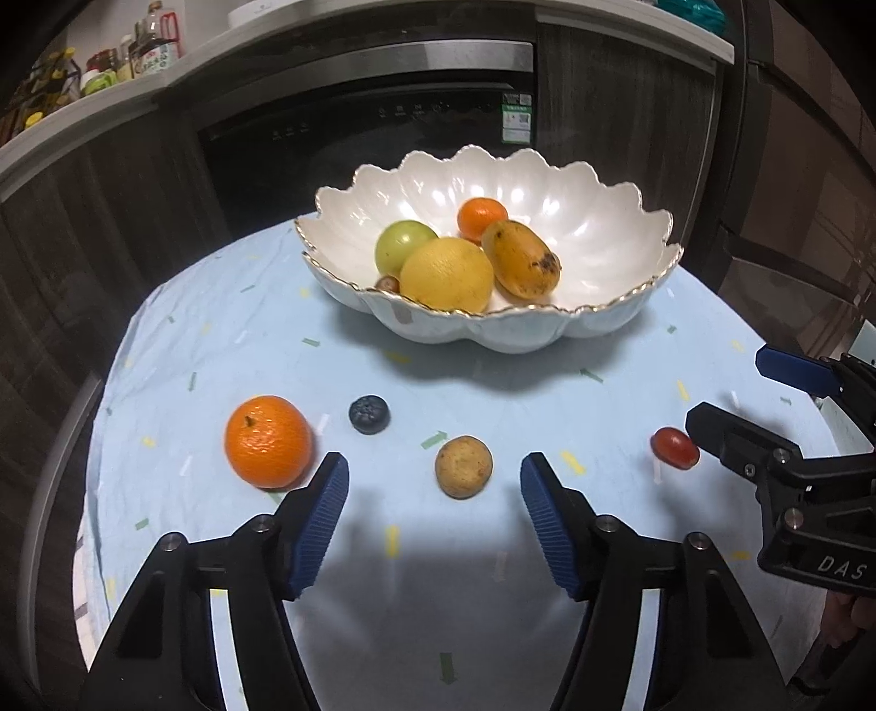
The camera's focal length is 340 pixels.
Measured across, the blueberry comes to 2.2cm.
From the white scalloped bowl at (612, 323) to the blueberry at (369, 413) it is 13.7cm.
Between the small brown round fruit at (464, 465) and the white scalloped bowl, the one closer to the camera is the small brown round fruit.
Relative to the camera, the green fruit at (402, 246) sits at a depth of 21.1cm.
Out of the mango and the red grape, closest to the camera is the red grape.
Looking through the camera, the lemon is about 17.5cm away.
